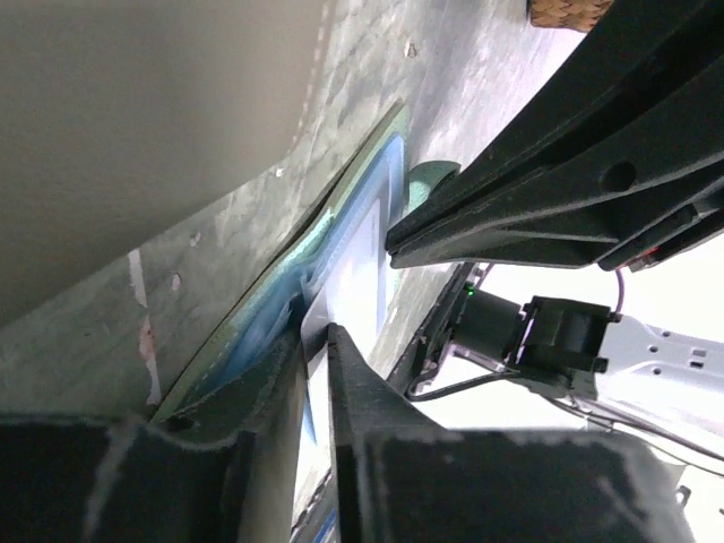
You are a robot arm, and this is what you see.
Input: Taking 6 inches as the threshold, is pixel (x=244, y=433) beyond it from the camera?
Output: no
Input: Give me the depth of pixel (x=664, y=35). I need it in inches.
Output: 5.1 inches from the camera.
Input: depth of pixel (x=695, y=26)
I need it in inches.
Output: Roughly 5.0 inches.
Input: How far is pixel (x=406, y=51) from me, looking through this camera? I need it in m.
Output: I'd estimate 0.158 metres.
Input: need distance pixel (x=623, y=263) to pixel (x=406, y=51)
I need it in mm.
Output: That's roughly 111 millimetres.
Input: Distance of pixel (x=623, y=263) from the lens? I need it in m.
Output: Approximately 0.187 metres.
